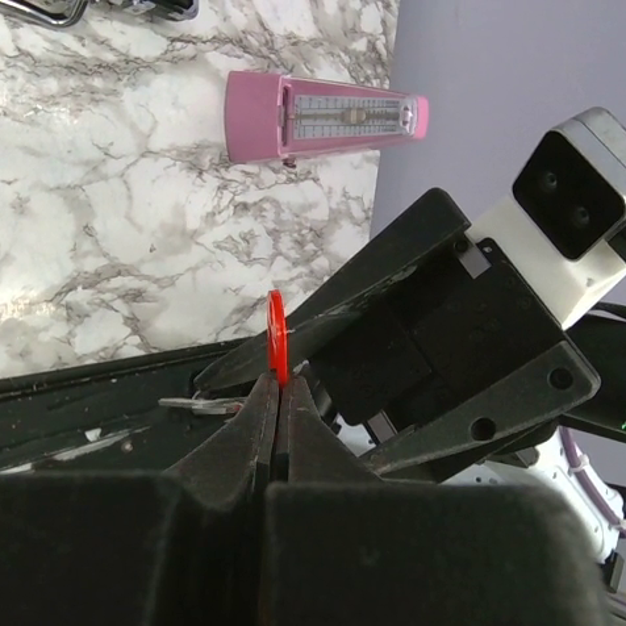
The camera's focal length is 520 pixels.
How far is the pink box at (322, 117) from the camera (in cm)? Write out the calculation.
True size: about 21.2 cm
Edge pixels: (224, 117), (428, 117)
Size in the image = 428 - 224 = 204 px
Distance from the camera = focal length * true size / size in the image = 520 * 21.2 / 204 = 54.0 cm
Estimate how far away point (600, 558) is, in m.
0.418
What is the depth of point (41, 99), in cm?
39.7
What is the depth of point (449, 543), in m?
0.031
